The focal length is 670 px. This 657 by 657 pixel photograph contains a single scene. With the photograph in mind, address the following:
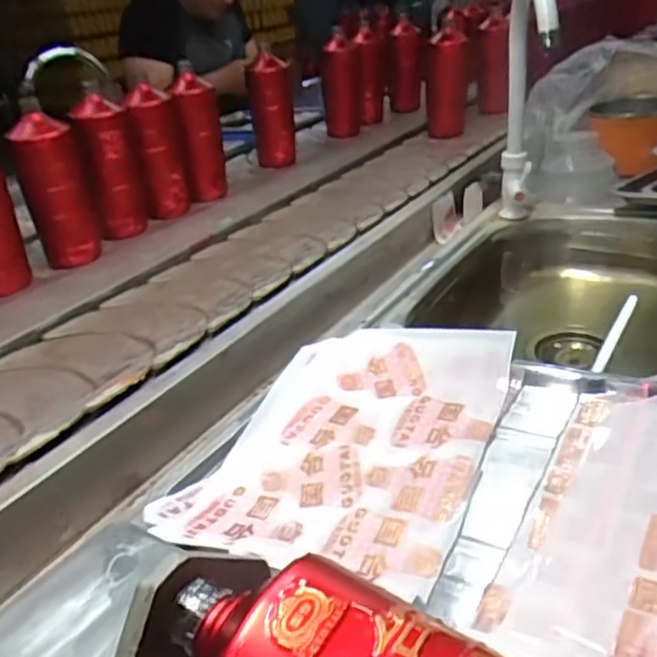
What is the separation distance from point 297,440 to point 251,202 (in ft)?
2.079

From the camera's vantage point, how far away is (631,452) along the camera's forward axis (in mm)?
472

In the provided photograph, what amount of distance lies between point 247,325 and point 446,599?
1.170 ft

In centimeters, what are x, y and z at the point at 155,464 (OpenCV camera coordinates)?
(-14.9, 11.7, 57.9)

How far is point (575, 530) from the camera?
1.370ft

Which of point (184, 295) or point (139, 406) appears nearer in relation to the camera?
point (139, 406)

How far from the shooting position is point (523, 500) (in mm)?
451

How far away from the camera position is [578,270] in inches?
33.83

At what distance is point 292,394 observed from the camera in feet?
1.932

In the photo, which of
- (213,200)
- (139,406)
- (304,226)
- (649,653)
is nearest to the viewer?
(649,653)

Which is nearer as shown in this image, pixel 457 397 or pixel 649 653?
pixel 649 653

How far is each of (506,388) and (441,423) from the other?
0.214 feet

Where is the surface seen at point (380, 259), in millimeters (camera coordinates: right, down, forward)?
(65, -87, 842)

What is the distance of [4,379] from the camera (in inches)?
25.37

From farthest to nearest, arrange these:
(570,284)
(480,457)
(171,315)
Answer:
1. (570,284)
2. (171,315)
3. (480,457)

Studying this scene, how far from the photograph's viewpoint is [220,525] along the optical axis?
44.9 centimetres

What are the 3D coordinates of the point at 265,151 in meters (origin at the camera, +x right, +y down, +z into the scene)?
(-0.118, -0.330, 1.251)

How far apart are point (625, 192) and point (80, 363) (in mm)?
718

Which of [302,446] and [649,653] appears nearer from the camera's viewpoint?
[649,653]

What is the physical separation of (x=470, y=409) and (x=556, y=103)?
742 mm

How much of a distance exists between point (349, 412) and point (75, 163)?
55.3cm

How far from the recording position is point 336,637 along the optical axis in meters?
0.213

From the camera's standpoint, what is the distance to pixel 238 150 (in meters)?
1.367
